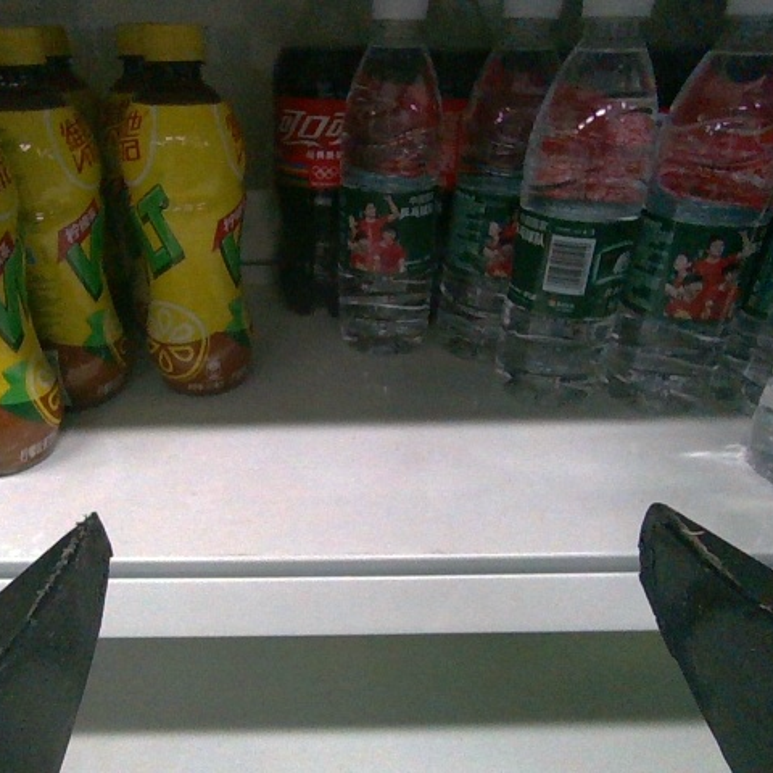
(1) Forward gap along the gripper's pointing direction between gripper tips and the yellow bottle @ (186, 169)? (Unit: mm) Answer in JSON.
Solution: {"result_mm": 270}
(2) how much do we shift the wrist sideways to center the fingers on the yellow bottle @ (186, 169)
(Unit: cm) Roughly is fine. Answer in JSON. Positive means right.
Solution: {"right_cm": -7}
